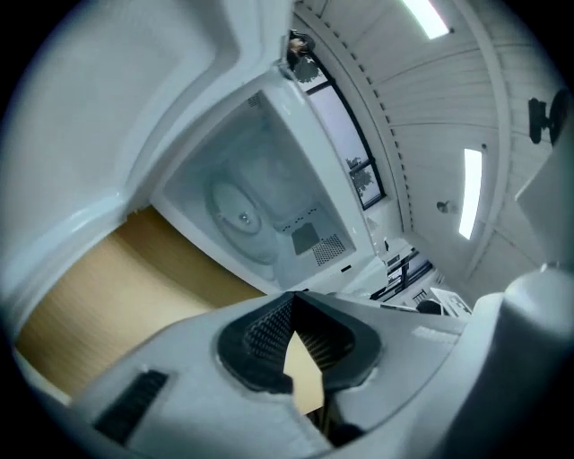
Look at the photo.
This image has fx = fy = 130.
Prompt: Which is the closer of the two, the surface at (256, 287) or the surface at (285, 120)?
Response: the surface at (285, 120)

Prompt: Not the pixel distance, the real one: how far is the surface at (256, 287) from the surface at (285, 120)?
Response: 10.5 inches

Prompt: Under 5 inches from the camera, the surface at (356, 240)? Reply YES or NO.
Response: NO

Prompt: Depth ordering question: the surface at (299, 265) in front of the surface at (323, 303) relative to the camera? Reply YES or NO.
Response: NO

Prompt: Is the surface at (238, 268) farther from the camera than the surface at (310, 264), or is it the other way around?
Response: the surface at (310, 264)

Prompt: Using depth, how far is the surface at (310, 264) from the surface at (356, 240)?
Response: 4.2 inches

